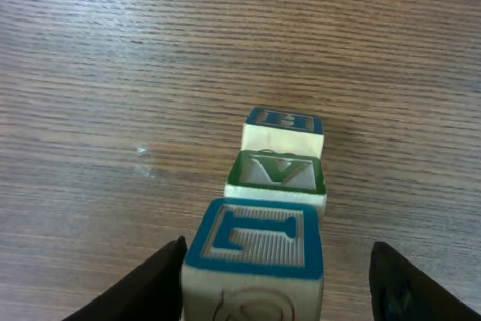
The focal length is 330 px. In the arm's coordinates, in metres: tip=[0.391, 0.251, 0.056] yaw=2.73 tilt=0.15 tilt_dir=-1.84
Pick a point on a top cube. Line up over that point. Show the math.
Top cube: pixel (282, 131)
Spot straight below the gripper: (281, 171)
Offset right in the image: about 0.001 m
Offset up in the image: about 0.029 m
Image right, in the arm's axes = (cos(yaw), sin(yaw)) = (cos(2.73), sin(2.73)) = (-0.916, 0.400)
Image up, in the arm's axes = (-sin(yaw), cos(yaw)) = (-0.400, -0.916)
Move = offset right * image right + offset up * image up = 0.001 * (-0.916, 0.400) + 0.029 * (-0.400, -0.916) = (-0.013, -0.026) m
Target = tip + move = (0.391, 0.251) + (-0.013, -0.026) = (0.378, 0.225) m
Distance to move = sqrt((-0.013)^2 + (-0.026)^2) = 0.029 m
Lined up already (within 0.02 m)? 0.029 >= 0.02, so no
